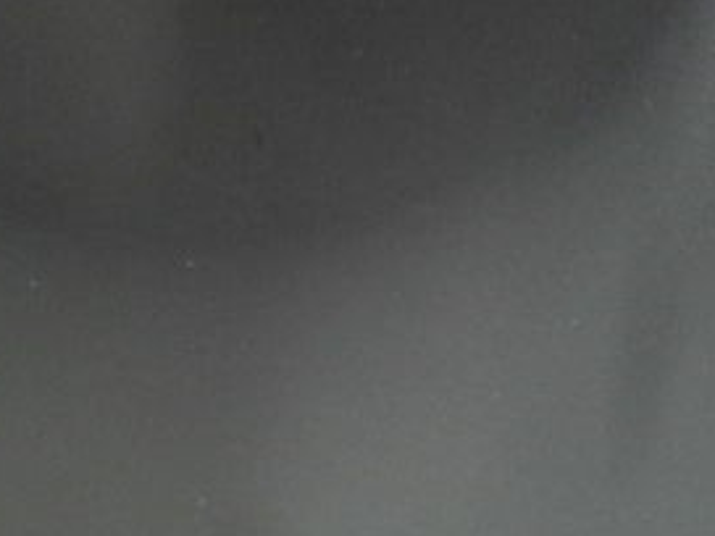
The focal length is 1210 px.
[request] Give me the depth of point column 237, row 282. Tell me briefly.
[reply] The camera depth at point column 237, row 282 is 22.4cm.
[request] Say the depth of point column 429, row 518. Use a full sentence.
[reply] The range from the camera to point column 429, row 518 is 22.8cm.
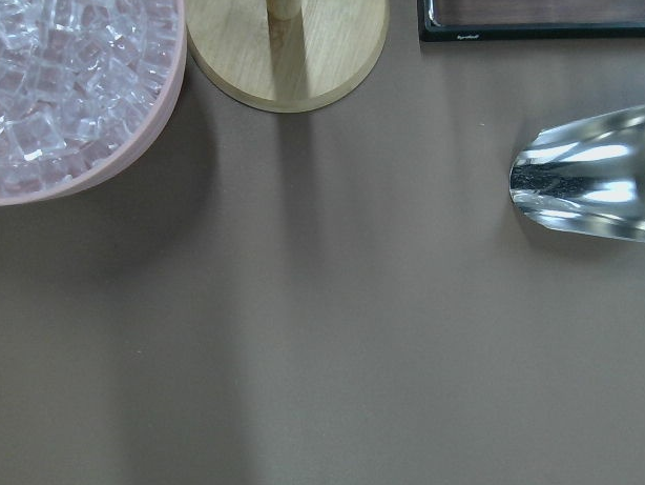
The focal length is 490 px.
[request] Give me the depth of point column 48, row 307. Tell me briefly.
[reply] The camera depth at point column 48, row 307 is 34.4cm.
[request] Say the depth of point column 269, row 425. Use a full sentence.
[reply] The range from the camera to point column 269, row 425 is 34.8cm.
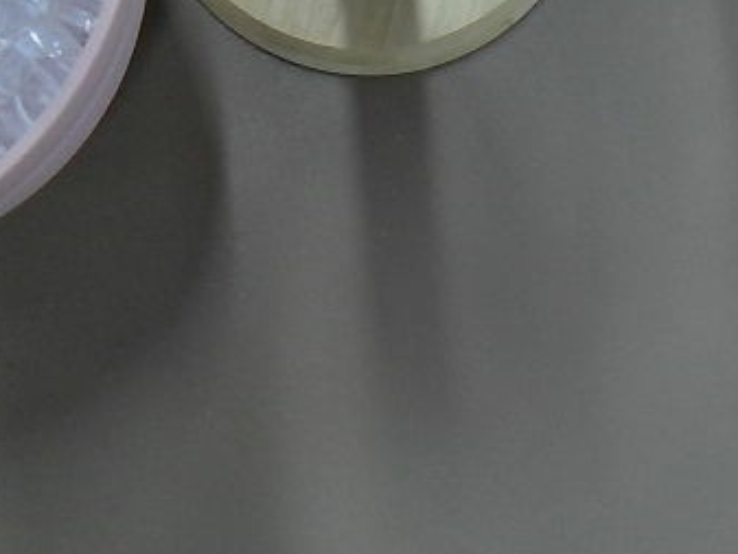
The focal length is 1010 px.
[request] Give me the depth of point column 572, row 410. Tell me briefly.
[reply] The camera depth at point column 572, row 410 is 33.7cm.
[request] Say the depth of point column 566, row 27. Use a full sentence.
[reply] The range from the camera to point column 566, row 27 is 35.1cm.
